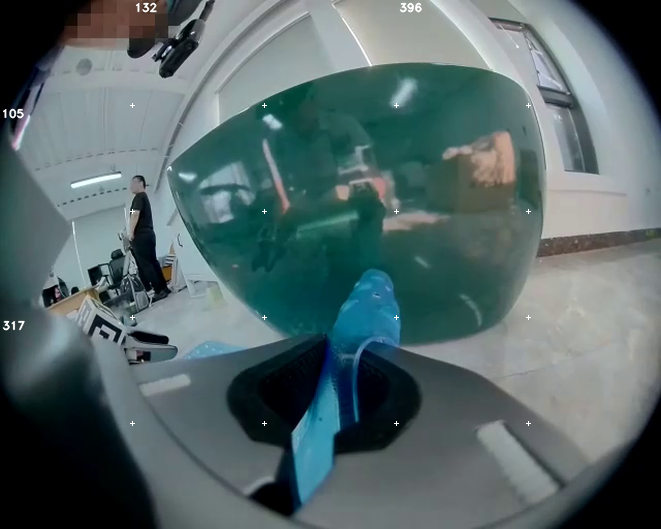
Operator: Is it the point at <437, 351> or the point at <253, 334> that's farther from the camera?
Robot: The point at <253, 334>
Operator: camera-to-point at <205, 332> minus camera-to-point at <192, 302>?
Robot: -0.463 meters
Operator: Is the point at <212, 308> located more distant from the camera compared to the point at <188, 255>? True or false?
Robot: False
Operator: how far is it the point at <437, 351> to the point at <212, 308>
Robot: 1.150 meters
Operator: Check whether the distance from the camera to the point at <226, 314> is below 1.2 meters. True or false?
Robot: True
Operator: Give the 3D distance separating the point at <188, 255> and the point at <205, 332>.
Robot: 0.832 meters
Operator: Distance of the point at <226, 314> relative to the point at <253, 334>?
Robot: 0.337 meters
